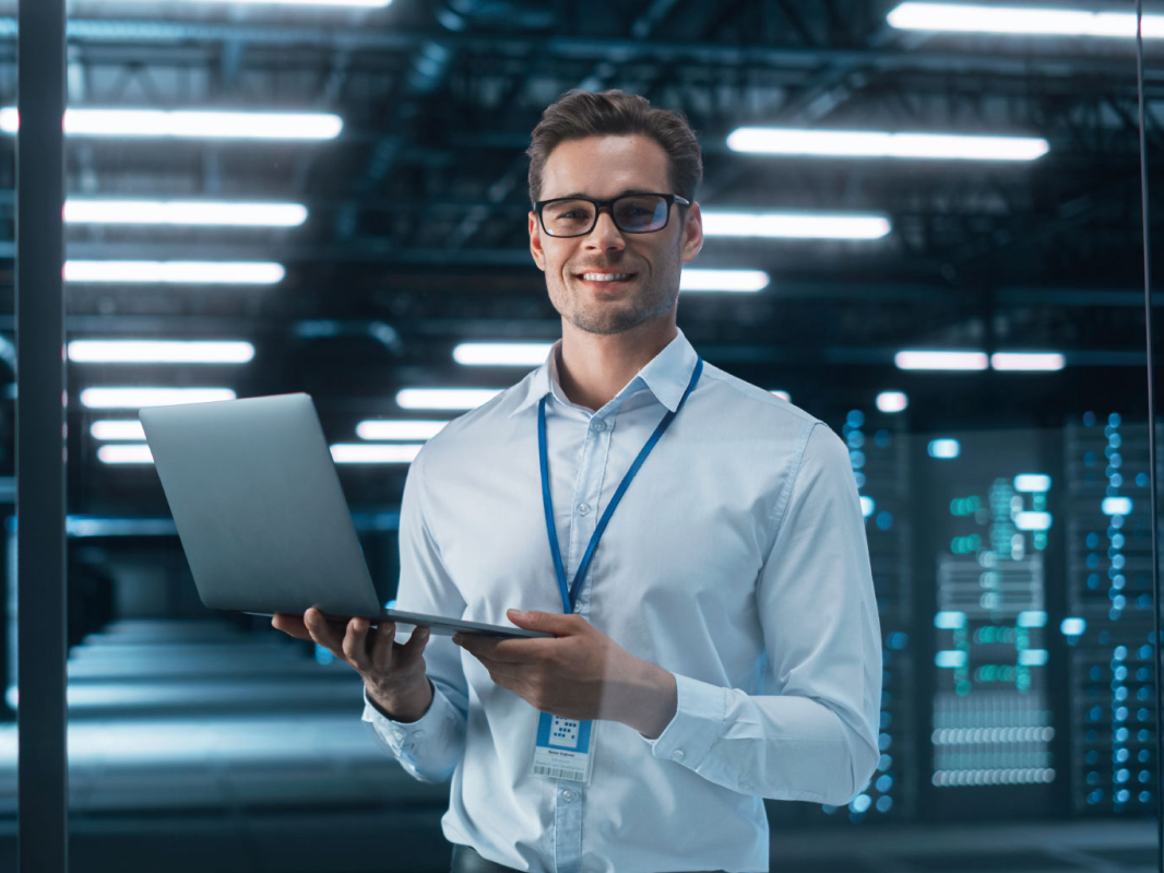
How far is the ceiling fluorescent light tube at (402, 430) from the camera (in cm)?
343.8
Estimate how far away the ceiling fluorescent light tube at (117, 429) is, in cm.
315.0
